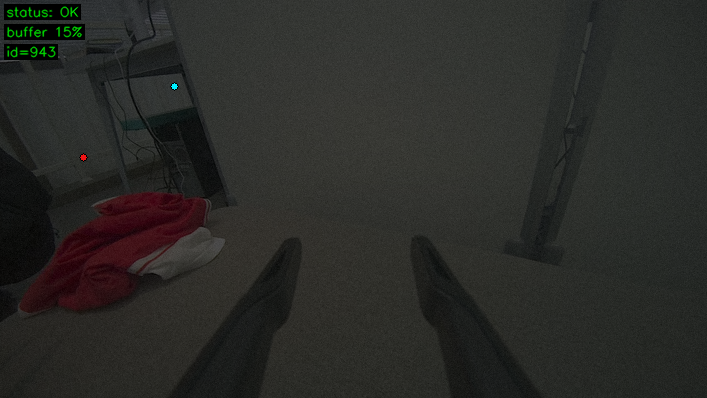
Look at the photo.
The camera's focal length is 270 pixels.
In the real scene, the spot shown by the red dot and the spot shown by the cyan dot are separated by 982 mm, point to point.
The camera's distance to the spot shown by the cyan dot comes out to 2496 mm.
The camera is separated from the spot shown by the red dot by 2288 mm.
